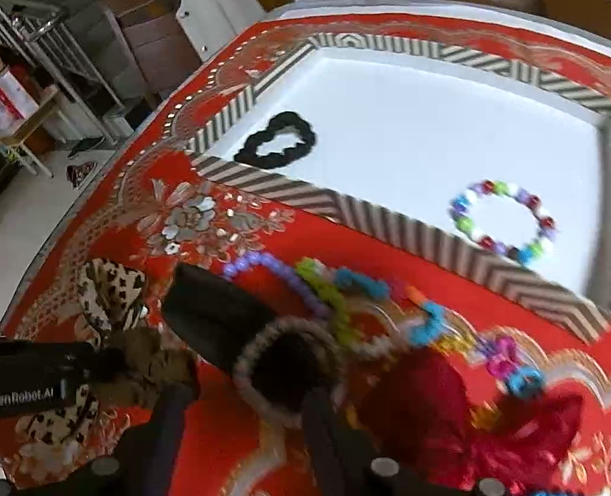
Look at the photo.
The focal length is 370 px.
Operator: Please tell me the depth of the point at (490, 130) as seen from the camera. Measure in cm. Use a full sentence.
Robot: The point at (490, 130) lies at roughly 27.0 centimeters from the camera.
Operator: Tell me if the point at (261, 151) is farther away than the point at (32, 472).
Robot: yes
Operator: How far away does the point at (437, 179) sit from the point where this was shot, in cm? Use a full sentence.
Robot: The picture puts the point at (437, 179) at a depth of 25.2 centimeters.
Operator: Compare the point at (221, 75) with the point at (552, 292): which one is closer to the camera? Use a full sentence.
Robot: Weighing the point at (221, 75) against the point at (552, 292) for camera distance, the nearer is the point at (552, 292).
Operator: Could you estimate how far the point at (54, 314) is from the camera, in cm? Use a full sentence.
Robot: The distance from the camera to the point at (54, 314) is 27.3 centimeters.
